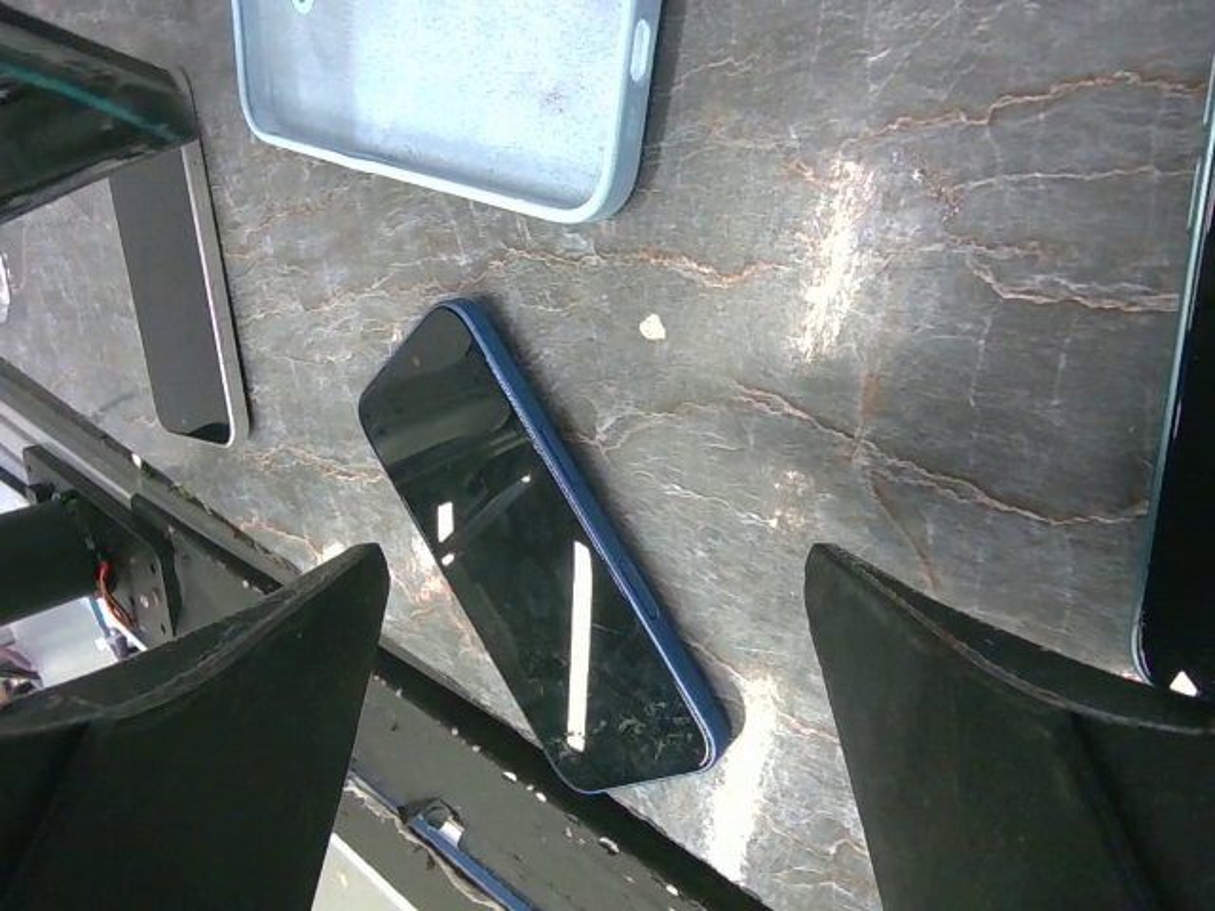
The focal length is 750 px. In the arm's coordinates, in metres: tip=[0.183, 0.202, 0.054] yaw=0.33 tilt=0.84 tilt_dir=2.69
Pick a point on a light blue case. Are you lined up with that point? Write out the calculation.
Light blue case: at (507, 105)
Going straight down, the gripper lands at: (705, 499)
Offset right in the picture: about -0.059 m
Offset up in the picture: about 0.093 m
Picture right, in the arm's axes = (cos(yaw), sin(yaw)) = (cos(0.33), sin(0.33)) = (0.946, 0.324)
Picture up, in the arm's axes = (-sin(yaw), cos(yaw)) = (-0.324, 0.946)
Move = offset right * picture right + offset up * picture up = -0.059 * (0.946, 0.324) + 0.093 * (-0.324, 0.946) = (-0.086, 0.069) m
Goal = tip + move = (0.183, 0.202) + (-0.086, 0.069) = (0.097, 0.271) m
Length of the move = sqrt((-0.086)^2 + 0.069^2) = 0.110 m
Lined up (within 0.02 m)? 0.110 >= 0.02, so no
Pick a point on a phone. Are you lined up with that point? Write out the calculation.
Phone: at (610, 691)
Going straight down, the gripper lands at: (705, 499)
Offset right in the picture: about -0.024 m
Offset up in the picture: about -0.061 m
Picture right, in the arm's axes = (cos(yaw), sin(yaw)) = (cos(0.33), sin(0.33)) = (0.946, 0.324)
Picture up, in the arm's axes = (-sin(yaw), cos(yaw)) = (-0.324, 0.946)
Move = offset right * picture right + offset up * picture up = -0.024 * (0.946, 0.324) + (-0.061) * (-0.324, 0.946) = (-0.003, -0.065) m
Goal = tip + move = (0.183, 0.202) + (-0.003, -0.065) = (0.180, 0.137) m
Length of the move = sqrt((-0.003)^2 + (-0.065)^2) = 0.065 m
Lined up (within 0.02 m)? 0.065 >= 0.02, so no
